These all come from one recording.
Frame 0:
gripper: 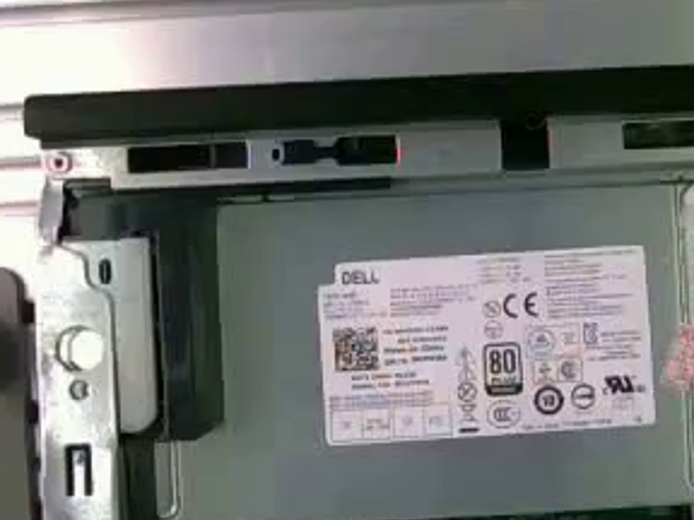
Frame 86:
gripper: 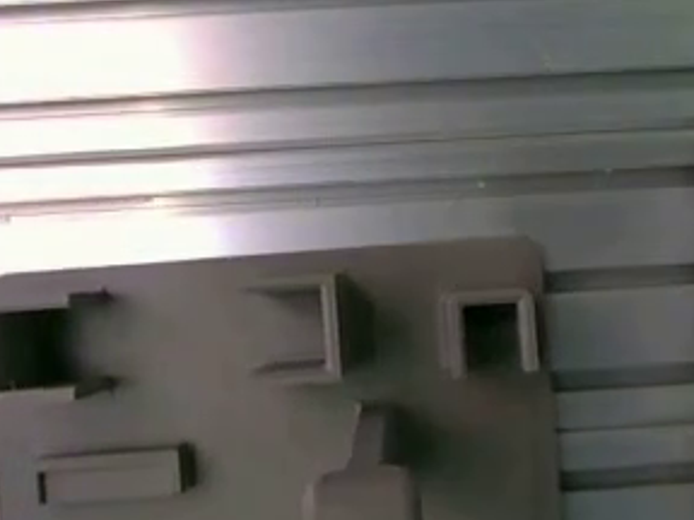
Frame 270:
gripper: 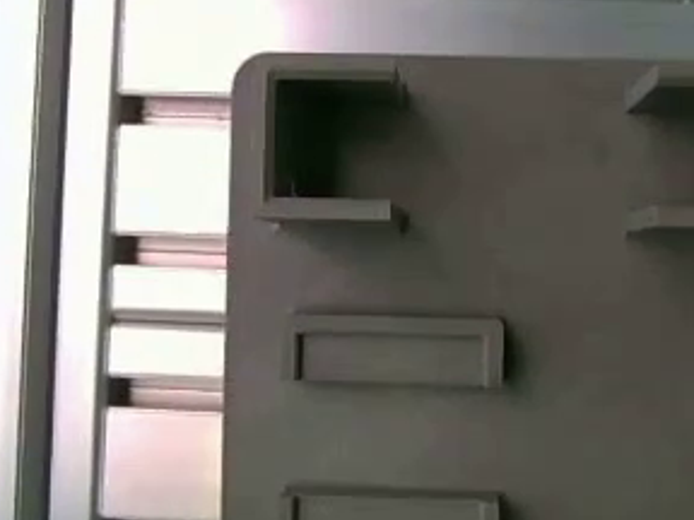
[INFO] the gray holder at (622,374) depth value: 252 millimeters
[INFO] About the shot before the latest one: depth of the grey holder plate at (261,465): 376 millimeters
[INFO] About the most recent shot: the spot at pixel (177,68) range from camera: 274 millimeters
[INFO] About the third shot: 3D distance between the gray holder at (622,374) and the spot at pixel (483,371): 39 millimeters
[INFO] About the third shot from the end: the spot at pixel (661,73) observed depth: 211 millimeters
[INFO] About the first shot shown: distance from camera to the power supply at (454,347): 224 millimeters
